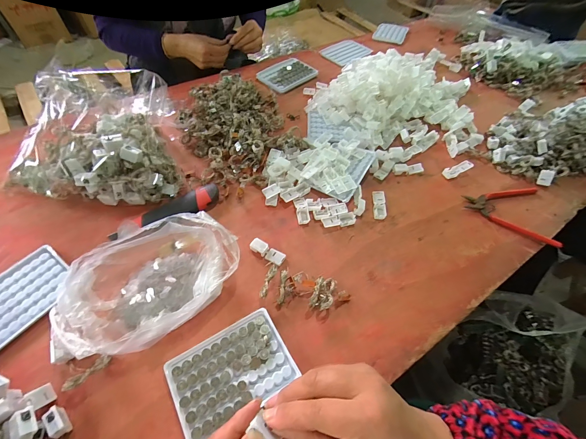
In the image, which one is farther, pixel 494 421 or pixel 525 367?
pixel 525 367

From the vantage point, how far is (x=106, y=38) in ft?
2.390

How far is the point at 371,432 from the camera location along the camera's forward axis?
7.53 inches

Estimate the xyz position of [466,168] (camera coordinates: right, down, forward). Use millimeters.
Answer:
(327, -96, 528)

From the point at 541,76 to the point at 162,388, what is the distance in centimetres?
101.8

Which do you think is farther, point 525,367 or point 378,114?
point 525,367

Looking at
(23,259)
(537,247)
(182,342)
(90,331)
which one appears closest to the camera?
(90,331)

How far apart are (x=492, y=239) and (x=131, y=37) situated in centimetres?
91.7

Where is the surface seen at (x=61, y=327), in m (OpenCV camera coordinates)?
(-0.248, 0.117, 0.301)

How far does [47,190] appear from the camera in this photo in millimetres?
431

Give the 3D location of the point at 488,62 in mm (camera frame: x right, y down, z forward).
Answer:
(491, -394, 704)

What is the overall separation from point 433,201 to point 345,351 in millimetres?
304

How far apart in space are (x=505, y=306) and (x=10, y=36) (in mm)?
2811

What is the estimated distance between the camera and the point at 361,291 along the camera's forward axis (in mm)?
389

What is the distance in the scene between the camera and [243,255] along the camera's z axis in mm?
421

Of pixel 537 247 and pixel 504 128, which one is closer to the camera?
pixel 537 247

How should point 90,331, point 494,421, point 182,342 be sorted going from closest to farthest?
1. point 494,421
2. point 90,331
3. point 182,342

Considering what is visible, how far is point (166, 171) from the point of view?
18.11 inches

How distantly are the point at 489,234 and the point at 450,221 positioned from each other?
65 mm

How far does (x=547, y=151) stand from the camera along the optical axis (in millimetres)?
525

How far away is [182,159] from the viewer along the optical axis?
531 mm

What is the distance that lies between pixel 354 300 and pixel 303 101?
0.458 meters

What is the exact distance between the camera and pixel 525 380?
0.634m
